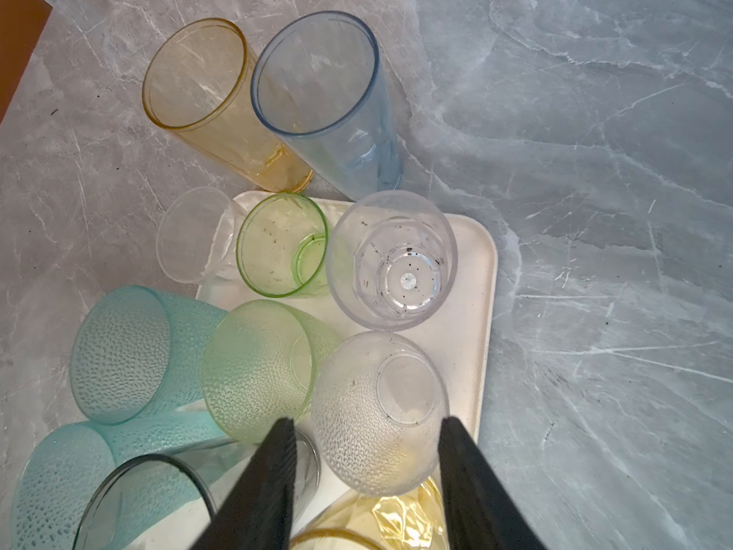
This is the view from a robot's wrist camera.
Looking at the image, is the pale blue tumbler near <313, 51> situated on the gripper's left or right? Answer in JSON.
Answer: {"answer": "left"}
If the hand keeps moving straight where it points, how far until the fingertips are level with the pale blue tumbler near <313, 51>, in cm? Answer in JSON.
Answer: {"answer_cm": 20.0}
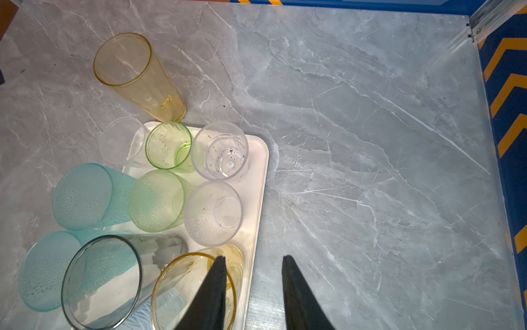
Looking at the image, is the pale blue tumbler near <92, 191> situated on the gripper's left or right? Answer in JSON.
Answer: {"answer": "left"}
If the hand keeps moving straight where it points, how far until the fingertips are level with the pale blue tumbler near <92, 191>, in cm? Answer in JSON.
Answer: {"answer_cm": 13.3}
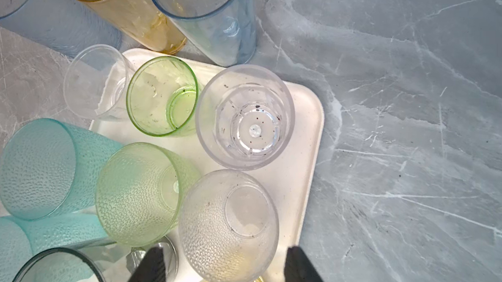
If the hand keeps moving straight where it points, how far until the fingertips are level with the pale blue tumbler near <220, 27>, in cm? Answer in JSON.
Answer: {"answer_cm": 16.9}
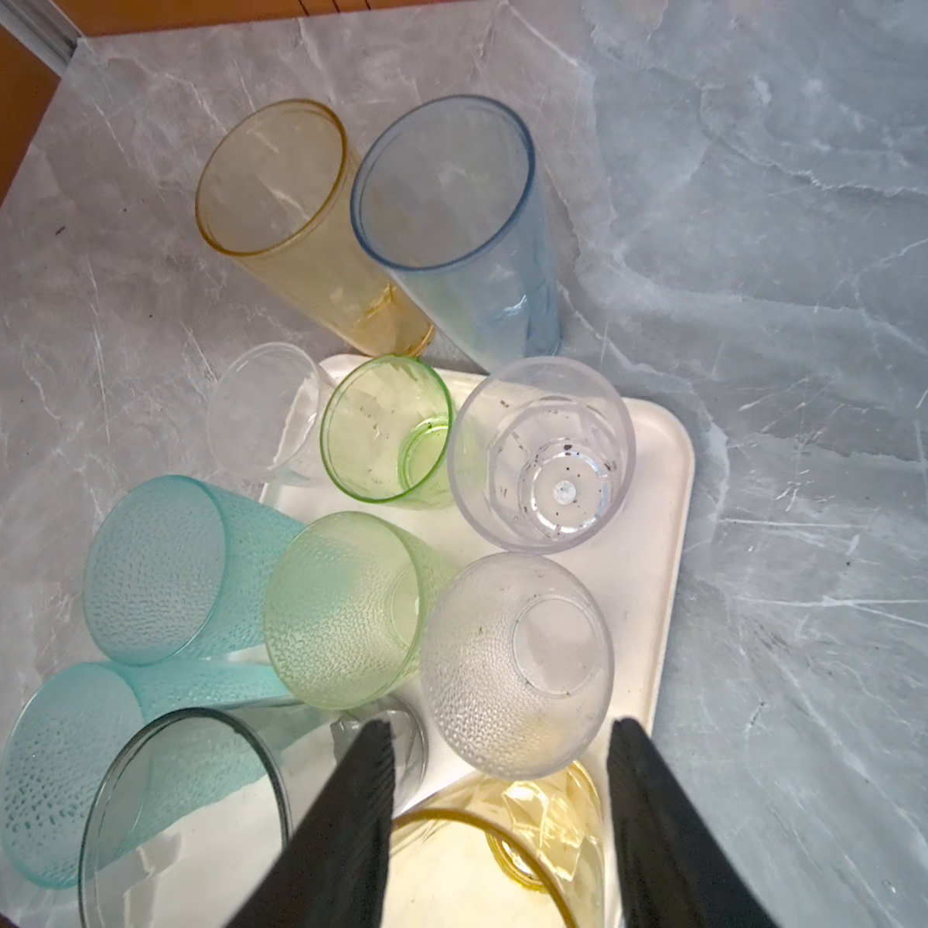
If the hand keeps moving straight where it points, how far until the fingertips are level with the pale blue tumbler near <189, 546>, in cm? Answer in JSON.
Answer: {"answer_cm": 12.9}
